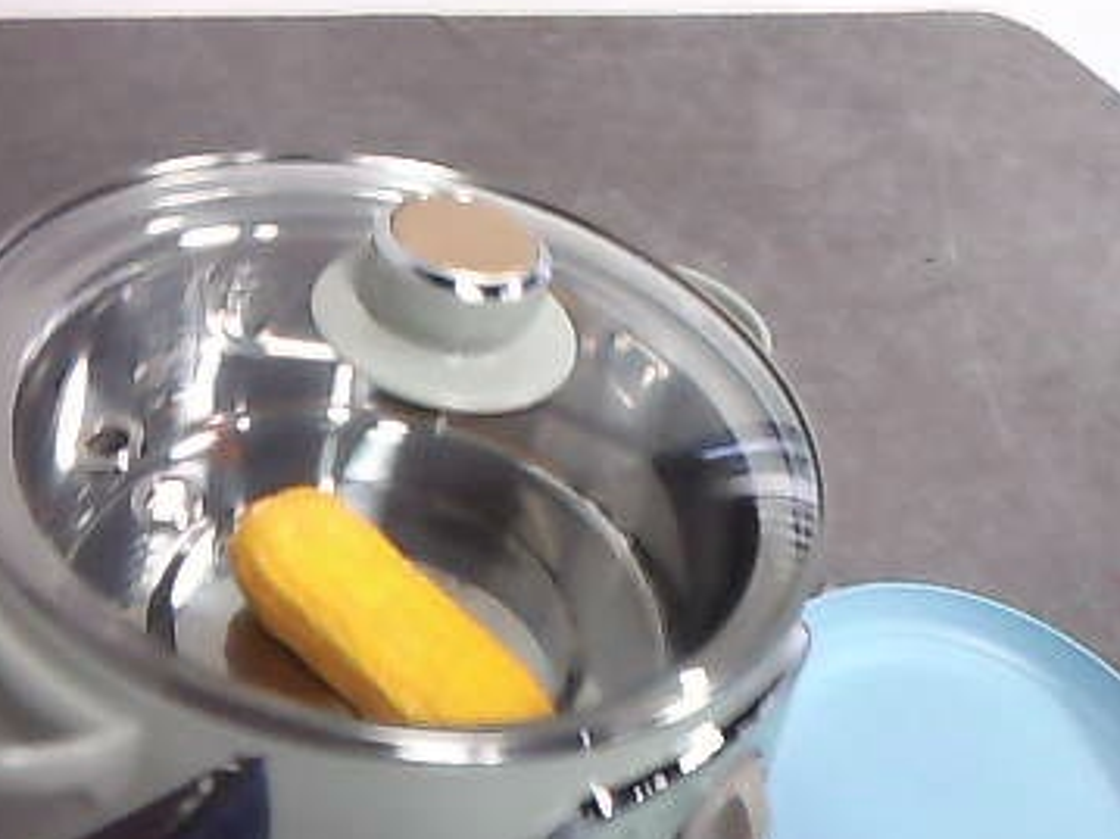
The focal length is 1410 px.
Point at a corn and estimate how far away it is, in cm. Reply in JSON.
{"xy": [329, 584], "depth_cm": 41.3}
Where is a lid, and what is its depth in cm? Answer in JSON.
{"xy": [223, 329], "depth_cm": 42.8}
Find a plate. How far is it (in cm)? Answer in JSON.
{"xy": [993, 818], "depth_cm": 52.9}
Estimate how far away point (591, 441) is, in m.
0.488
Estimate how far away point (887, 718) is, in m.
0.548
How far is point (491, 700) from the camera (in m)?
0.397
